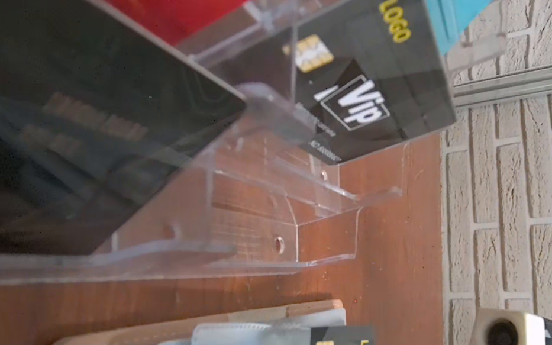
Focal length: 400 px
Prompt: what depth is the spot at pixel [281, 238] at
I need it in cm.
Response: 17.9 centimetres

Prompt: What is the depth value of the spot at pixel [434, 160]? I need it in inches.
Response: 25.4 inches

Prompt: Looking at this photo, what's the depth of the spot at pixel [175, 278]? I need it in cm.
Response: 12.3 centimetres

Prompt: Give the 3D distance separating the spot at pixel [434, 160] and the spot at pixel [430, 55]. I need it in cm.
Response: 58.4 centimetres

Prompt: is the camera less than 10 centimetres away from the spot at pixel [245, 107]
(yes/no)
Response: yes

